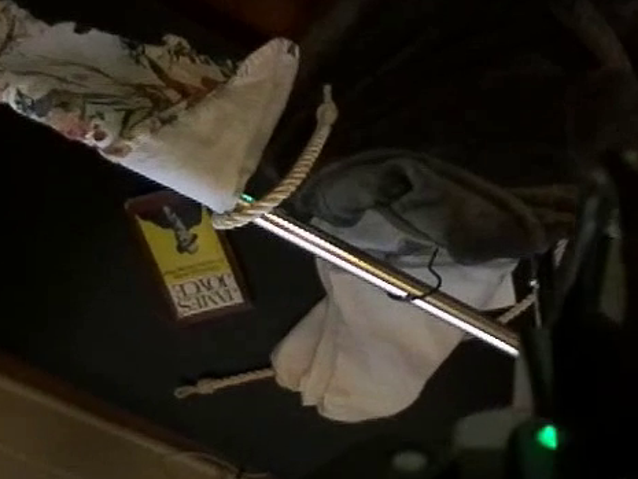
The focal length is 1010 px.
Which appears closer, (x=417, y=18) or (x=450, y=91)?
(x=450, y=91)

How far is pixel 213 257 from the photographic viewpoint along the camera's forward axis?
1.31m

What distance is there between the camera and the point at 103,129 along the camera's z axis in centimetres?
81.7

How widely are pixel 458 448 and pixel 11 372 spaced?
195.0 cm

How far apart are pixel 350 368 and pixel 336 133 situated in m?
0.37

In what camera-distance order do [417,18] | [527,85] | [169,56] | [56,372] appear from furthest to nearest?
1. [56,372]
2. [417,18]
3. [527,85]
4. [169,56]

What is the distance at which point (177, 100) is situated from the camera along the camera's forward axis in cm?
92.8

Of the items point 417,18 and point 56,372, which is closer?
point 417,18

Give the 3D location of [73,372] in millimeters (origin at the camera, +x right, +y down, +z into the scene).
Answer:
(-342, 188, 1428)

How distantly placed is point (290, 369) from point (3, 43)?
646 millimetres

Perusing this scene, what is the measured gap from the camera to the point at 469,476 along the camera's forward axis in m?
0.12

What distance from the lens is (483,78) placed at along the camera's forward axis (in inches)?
47.78

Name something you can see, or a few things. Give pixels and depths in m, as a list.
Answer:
- flowery cloth [103, 96]: 0.848 m
- low bar [350, 264]: 0.850 m
- yellow book [188, 262]: 1.320 m

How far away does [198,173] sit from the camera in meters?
0.83

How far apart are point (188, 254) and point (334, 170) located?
0.40 m

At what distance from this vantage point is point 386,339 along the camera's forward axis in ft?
4.13

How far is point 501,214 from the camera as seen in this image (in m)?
0.93

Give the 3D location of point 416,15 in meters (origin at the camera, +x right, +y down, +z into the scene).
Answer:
(0.126, -0.284, 1.299)
